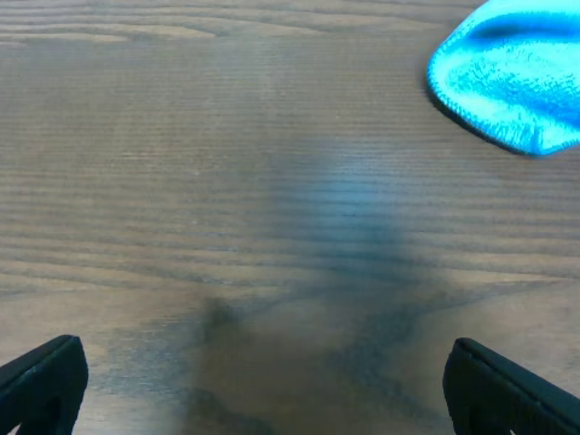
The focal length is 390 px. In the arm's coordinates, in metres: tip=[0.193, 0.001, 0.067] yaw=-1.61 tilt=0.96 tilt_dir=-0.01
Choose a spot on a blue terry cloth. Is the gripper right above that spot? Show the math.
Blue terry cloth: at (537, 68)
Spot straight below the gripper: (266, 389)
Error right in the picture: about 0.152 m
Error up in the picture: about 0.162 m
Picture right, in the arm's axes = (cos(yaw), sin(yaw)) = (cos(-1.61), sin(-1.61)) = (-0.039, -0.999)
Picture up, in the arm's axes = (-sin(yaw), cos(yaw)) = (0.999, -0.039)
Move = error right * picture right + error up * picture up = 0.152 * (-0.039, -0.999) + 0.162 * (0.999, -0.039) = (0.156, -0.158) m
New position = tip + move = (0.193, 0.001) + (0.156, -0.158) = (0.349, -0.157) m
Length of the move = sqrt(0.156^2 + (-0.158)^2) = 0.222 m
Lined up (within 0.02 m)? 0.222 >= 0.02, so no
